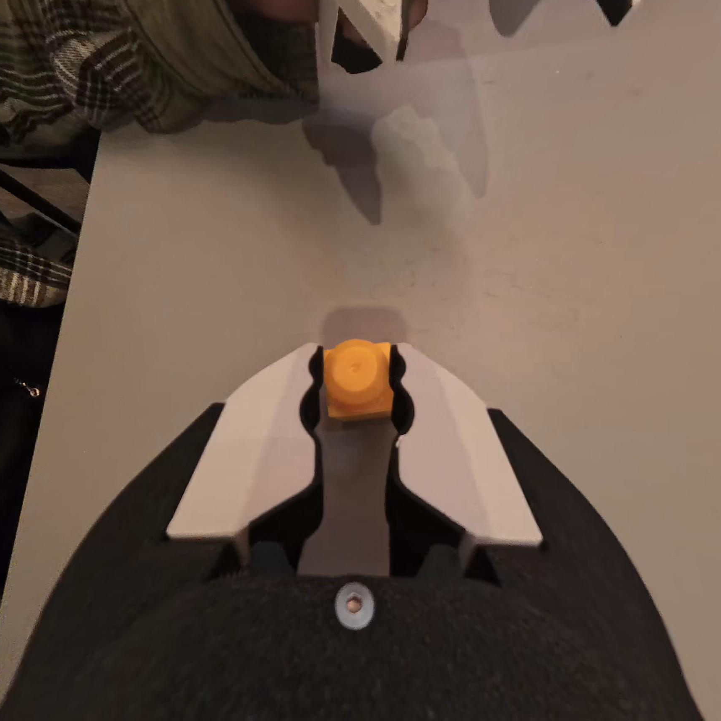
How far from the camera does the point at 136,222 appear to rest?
8.94 inches

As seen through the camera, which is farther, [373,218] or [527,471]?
[373,218]

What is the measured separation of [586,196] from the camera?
0.204m

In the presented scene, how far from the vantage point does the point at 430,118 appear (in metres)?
0.226

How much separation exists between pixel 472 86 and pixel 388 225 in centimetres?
11.3

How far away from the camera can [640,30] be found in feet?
0.745

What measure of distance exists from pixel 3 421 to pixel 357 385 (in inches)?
10.66

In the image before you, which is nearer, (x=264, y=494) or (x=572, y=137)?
(x=264, y=494)

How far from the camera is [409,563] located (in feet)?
0.542

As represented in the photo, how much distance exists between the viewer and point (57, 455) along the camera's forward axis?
0.193 meters

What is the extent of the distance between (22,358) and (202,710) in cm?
31.4

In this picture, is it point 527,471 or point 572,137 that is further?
point 572,137

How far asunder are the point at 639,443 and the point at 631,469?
14 millimetres

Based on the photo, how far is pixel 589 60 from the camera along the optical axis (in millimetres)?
225

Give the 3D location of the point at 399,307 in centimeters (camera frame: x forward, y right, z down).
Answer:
(19.8, 2.2, -3.0)

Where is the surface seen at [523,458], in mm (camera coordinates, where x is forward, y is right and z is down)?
(78, 38, 23)

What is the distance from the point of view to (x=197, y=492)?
0.068m

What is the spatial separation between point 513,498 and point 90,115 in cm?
32.6

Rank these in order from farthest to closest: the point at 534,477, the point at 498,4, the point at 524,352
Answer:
the point at 524,352 → the point at 498,4 → the point at 534,477

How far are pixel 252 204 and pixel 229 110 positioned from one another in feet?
0.259

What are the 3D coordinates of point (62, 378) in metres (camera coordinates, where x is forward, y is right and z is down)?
(0.204, -0.182, 0.011)

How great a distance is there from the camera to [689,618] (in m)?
0.150

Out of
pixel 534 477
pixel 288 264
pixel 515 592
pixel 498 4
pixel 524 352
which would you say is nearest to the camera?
pixel 515 592
